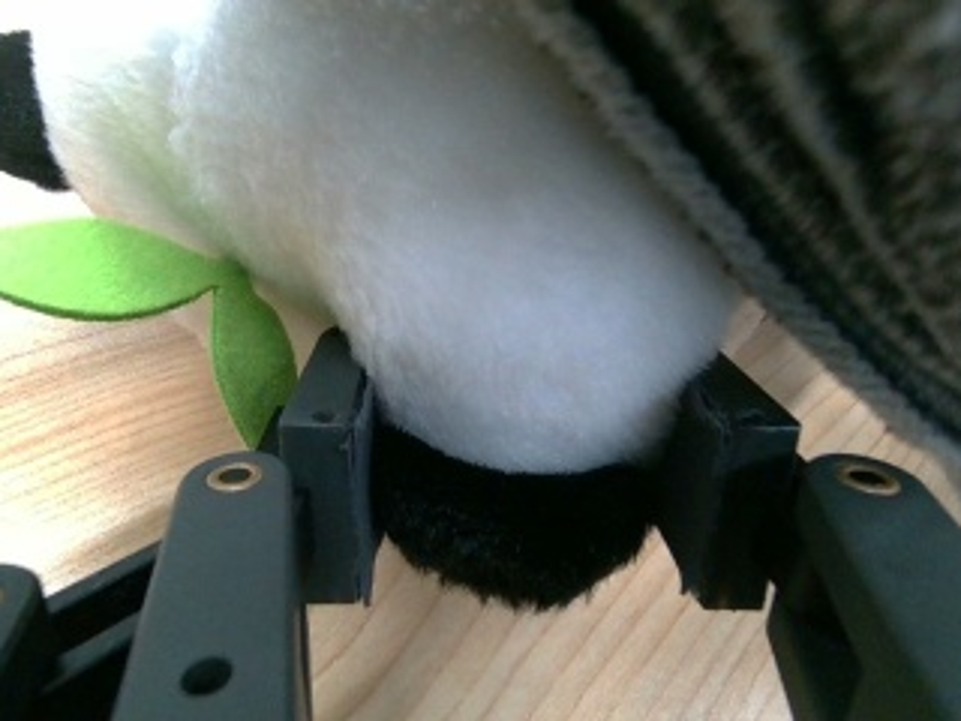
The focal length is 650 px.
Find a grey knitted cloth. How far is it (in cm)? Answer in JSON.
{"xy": [836, 205], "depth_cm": 6.4}
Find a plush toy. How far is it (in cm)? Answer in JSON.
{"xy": [364, 151], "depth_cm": 8.7}
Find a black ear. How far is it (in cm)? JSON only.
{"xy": [518, 536], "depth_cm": 8.4}
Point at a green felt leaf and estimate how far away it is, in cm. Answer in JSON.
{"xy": [85, 268], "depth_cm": 9.0}
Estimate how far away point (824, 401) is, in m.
0.203
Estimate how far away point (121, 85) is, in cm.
8.9
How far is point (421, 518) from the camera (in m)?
0.085
